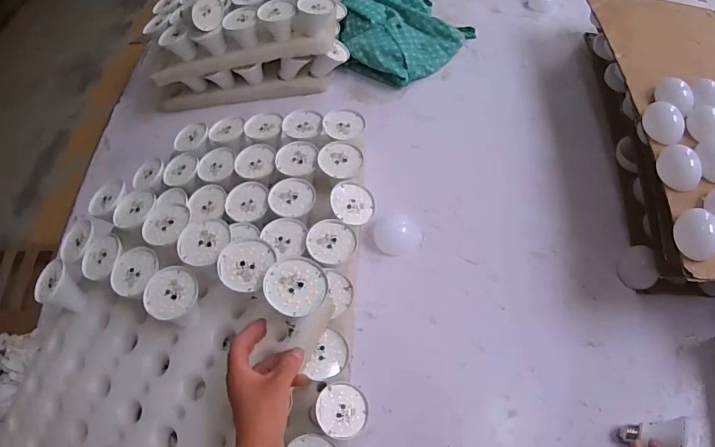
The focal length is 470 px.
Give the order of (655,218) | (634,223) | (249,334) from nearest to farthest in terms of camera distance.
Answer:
(249,334) → (655,218) → (634,223)

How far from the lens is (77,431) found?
0.493m

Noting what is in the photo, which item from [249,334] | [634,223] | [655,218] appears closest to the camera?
[249,334]

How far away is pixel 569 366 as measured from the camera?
56.9 centimetres

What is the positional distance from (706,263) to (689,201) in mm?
89

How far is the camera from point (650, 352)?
556 millimetres

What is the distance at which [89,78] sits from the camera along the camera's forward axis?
7.719 feet

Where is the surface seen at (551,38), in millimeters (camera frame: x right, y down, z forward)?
(408, -409, 906)

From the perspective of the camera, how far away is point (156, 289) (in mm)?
504

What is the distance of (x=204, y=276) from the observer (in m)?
0.563

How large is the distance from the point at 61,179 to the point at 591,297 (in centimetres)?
226.8

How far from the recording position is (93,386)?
1.709ft

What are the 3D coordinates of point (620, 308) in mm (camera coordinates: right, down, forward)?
(376, 116, 593)

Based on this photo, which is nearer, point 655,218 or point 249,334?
point 249,334

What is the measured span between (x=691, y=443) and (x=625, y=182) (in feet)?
1.401

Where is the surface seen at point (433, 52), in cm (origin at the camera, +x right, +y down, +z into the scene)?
(14.3, -33.6, 87.7)

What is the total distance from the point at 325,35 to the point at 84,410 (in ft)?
2.320

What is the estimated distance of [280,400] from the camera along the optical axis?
41.2 centimetres

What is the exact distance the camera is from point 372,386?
601mm

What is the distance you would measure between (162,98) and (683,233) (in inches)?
39.34

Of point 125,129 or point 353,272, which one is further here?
point 125,129

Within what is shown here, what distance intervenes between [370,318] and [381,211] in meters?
0.177
